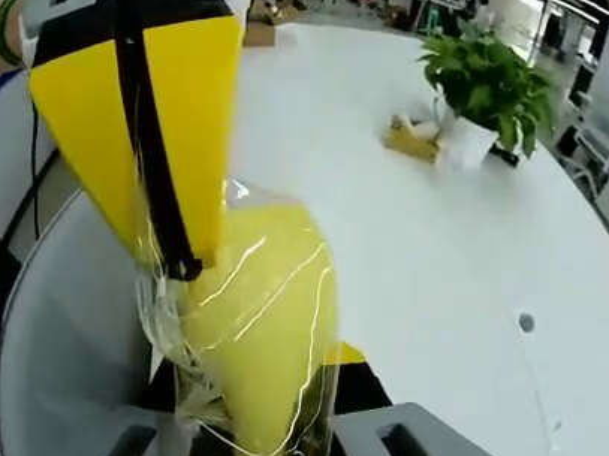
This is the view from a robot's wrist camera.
What's the distance from my viewpoint to the smooth white table at (443, 274), in cm? Maybe 50.3 centimeters.
Check which of the potted plant at (482, 85) and pixel (365, 21) is farther from the camera. That would be pixel (365, 21).
Can you tell how far pixel (518, 292) is from the camera, in cm? Roughly 48.9 centimeters from the viewpoint.
How far away does pixel (416, 130) sit from the point where this was shot, in cm? Looks like 67.6 centimeters.
depth from camera for pixel (359, 196)
(in cm) Estimated at 60.1 centimeters.
Can you tell me which is farther away, pixel (341, 204) or pixel (374, 81)? Pixel (374, 81) is further away.
How far is pixel (392, 205) from where the picture was taken, in cm? Pixel (392, 205) sits about 59.6 centimeters away.
In three-dimensional space, how far apart are the potted plant at (482, 85) and the smooth white table at (443, 274), in cm? Looks like 37.0 centimeters.
